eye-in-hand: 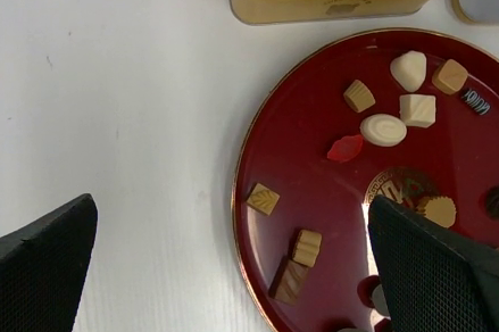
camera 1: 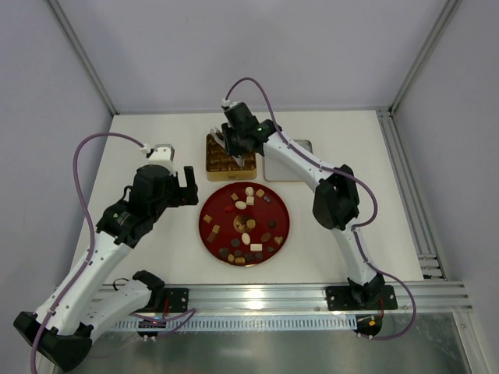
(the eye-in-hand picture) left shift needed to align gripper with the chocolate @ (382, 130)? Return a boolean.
false
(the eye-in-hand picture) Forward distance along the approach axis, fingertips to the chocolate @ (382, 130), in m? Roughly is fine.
approximately 0.17 metres
